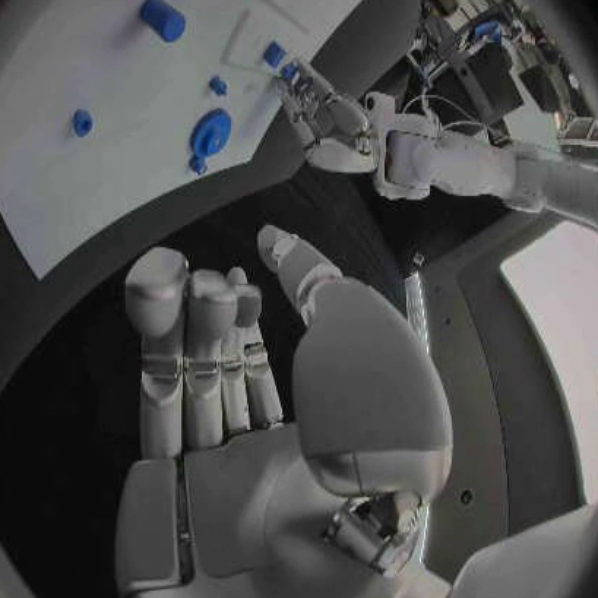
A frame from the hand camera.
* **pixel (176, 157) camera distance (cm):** 19
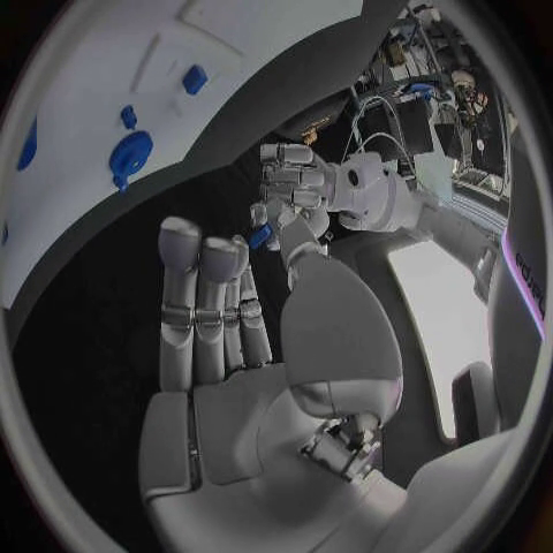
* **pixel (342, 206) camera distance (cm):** 26
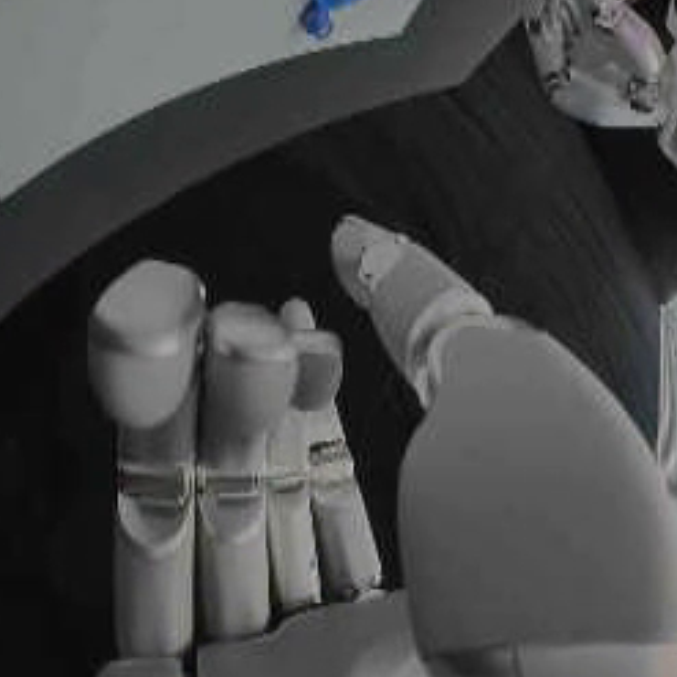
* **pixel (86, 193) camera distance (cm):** 22
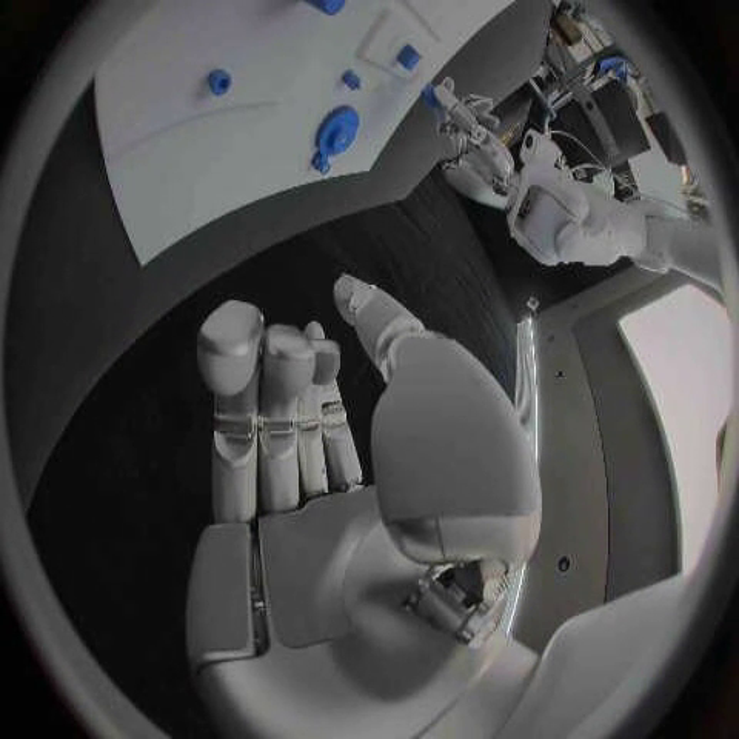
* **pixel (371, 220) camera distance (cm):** 103
